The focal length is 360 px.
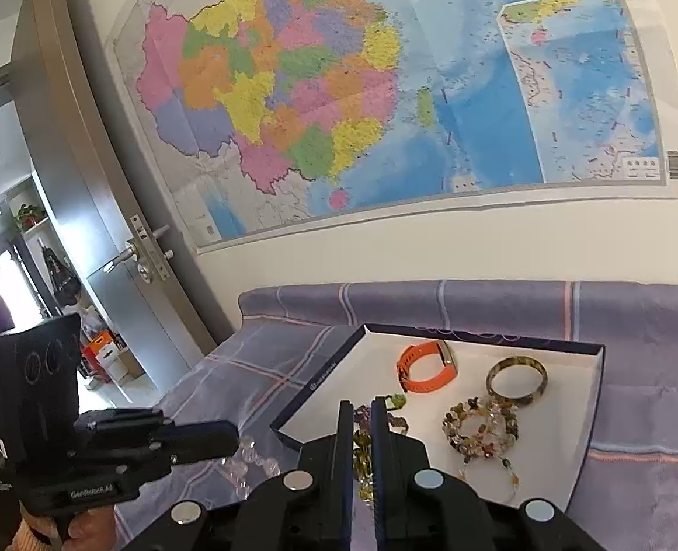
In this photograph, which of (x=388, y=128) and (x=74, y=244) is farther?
(x=74, y=244)

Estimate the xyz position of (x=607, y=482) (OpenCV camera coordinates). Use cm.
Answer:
(19.8, 14.5, 17.4)

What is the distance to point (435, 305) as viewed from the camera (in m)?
0.454

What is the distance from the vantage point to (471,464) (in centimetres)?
24.8

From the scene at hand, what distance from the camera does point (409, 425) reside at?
31.6 centimetres

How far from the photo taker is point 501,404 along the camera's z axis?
0.275 m

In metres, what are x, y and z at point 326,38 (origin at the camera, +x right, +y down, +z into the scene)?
(-0.020, -0.292, 0.368)

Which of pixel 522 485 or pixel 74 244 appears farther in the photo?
pixel 74 244

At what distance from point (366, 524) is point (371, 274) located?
36.0 centimetres

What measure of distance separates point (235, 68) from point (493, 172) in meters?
0.405

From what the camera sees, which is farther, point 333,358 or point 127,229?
point 127,229

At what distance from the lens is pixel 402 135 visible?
0.389 meters

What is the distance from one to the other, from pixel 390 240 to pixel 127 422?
0.382 m

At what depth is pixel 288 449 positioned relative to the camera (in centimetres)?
35.0

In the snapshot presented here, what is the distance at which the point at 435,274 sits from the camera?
0.462m

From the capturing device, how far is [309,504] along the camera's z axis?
2.68 inches

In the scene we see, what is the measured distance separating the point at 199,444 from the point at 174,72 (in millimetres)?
662
